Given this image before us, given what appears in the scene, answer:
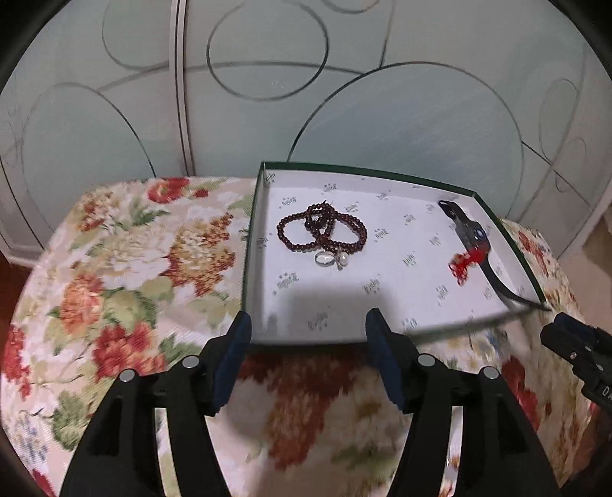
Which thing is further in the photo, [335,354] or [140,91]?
[140,91]

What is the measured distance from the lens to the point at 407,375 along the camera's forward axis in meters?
0.064

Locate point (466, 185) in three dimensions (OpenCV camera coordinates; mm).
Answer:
(285, -129, 339)

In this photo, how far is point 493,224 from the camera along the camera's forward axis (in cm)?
26.1

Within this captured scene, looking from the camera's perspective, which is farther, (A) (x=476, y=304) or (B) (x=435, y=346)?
(A) (x=476, y=304)

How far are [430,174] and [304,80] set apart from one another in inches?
9.53

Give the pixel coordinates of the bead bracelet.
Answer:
(323, 229)

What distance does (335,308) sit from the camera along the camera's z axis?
6.99 inches

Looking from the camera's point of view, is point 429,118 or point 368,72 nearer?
point 368,72

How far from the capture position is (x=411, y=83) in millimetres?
221

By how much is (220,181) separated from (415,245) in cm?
24.9

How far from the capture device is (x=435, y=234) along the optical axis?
0.257m

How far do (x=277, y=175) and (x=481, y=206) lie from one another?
0.305 meters

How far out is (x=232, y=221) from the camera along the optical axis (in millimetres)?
230

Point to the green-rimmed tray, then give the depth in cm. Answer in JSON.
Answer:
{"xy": [247, 267], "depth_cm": 15.1}

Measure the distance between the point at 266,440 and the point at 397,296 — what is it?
6.04 inches

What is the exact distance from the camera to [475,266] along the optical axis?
231 mm

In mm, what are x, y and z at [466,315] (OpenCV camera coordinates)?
(153, 57, 185)

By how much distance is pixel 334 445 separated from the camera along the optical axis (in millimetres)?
111

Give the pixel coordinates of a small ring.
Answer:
(325, 259)

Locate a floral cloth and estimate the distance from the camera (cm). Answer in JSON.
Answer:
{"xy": [126, 267], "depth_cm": 17.4}
